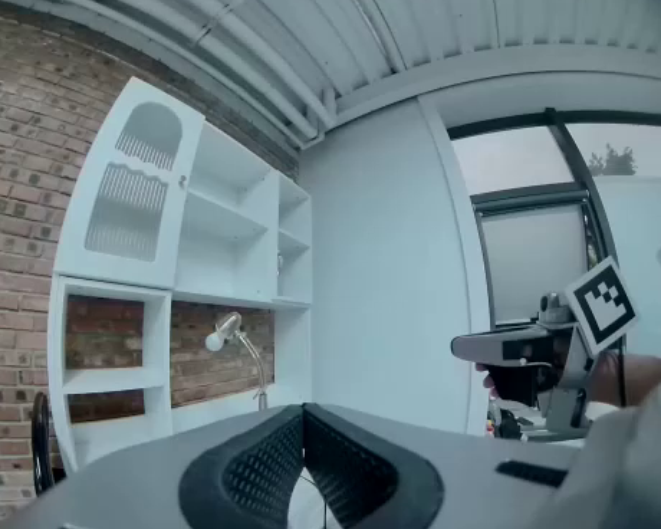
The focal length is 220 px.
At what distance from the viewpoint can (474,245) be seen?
1030mm

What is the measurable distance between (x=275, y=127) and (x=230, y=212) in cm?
124.9

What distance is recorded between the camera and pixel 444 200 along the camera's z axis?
1149 mm

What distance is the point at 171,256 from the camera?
492mm

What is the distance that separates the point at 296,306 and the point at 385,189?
89.0 cm

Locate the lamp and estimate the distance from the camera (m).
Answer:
(227,334), 0.496 m

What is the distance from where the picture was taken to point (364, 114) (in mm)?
1519

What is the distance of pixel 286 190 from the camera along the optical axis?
112.7cm

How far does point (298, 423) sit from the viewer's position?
0.09 m

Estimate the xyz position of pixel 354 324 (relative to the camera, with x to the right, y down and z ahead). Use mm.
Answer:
(139, 333, 1198)

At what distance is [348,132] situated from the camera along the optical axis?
1.60 metres

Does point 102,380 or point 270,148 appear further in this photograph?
point 270,148

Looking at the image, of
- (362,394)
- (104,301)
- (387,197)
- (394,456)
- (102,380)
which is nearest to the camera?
(394,456)

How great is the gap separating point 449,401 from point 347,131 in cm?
187.5

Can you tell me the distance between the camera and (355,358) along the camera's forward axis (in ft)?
3.74

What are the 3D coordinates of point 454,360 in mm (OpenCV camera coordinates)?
(609, 436, 931)

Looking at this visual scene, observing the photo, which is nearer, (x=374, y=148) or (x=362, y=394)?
(x=362, y=394)

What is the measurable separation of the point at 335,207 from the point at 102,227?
4.231ft
